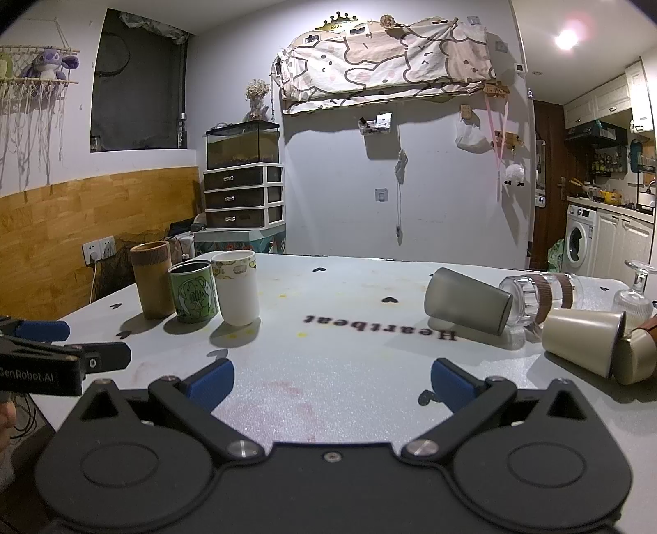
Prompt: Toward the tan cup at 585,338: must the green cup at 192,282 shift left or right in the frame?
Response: Right

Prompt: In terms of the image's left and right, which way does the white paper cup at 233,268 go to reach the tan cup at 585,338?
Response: Right

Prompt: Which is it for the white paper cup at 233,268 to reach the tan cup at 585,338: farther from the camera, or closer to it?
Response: Closer

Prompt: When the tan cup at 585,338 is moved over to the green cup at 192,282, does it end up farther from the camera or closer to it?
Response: Farther

